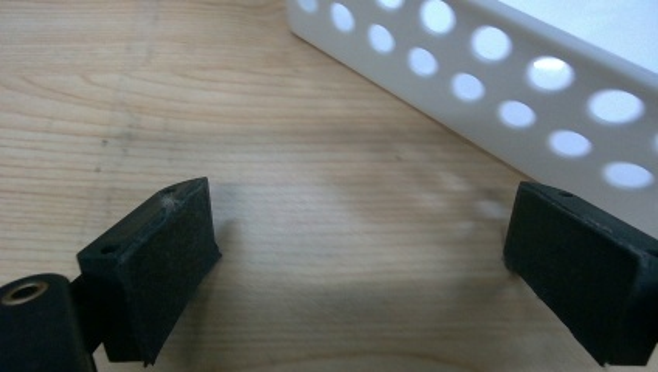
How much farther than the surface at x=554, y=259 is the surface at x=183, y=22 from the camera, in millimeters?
65
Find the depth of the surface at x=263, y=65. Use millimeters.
128
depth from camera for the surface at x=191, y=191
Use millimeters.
81
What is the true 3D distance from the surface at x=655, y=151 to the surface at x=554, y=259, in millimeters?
37
